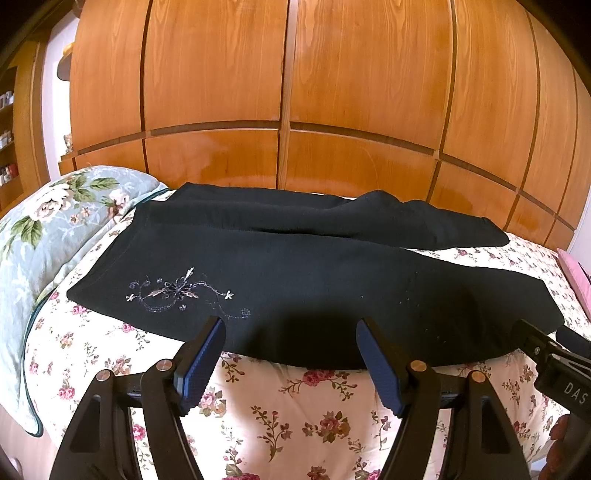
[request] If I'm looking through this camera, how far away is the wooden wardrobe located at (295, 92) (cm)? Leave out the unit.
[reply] 38.5
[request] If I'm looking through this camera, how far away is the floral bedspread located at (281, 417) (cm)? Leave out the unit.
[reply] 14.5
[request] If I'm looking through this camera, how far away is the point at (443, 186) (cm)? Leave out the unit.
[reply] 46.6
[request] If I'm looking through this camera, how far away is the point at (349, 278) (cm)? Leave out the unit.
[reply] 27.1
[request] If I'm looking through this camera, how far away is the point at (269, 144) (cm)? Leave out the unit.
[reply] 46.2
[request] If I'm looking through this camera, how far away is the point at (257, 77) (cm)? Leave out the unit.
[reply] 36.6
